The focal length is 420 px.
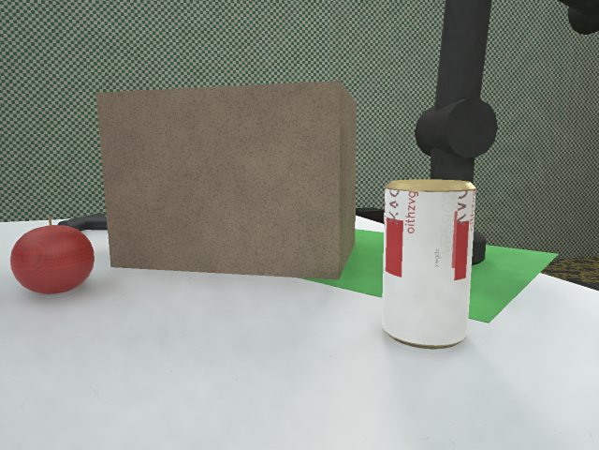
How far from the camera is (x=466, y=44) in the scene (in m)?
0.51

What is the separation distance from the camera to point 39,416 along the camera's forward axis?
23.6 centimetres

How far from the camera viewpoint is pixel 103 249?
2.158 ft

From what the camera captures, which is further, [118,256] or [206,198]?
[118,256]

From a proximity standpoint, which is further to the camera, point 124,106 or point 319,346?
point 124,106

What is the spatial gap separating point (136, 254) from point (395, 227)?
1.192ft

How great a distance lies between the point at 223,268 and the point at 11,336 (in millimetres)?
226

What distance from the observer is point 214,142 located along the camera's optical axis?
0.49m

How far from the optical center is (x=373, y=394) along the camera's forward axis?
255 mm

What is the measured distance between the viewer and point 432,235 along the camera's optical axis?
295 mm

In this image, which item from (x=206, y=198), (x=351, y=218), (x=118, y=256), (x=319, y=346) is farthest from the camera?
(x=351, y=218)

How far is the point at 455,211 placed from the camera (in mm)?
293

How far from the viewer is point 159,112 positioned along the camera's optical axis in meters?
0.50

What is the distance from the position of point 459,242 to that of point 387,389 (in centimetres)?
11.3

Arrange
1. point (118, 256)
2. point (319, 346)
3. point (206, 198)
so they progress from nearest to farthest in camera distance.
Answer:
point (319, 346) → point (206, 198) → point (118, 256)

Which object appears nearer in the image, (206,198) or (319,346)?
(319,346)

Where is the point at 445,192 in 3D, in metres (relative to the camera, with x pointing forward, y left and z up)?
(0.289, -0.101, 0.022)

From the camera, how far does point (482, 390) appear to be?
0.26 m

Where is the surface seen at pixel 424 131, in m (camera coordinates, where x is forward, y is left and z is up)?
(0.556, -0.165, 0.123)

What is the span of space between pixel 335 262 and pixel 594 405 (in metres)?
0.28

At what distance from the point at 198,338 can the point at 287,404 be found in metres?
0.12

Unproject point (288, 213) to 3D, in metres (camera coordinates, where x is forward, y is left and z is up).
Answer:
(0.485, 0.012, 0.014)

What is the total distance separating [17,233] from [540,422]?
0.89m
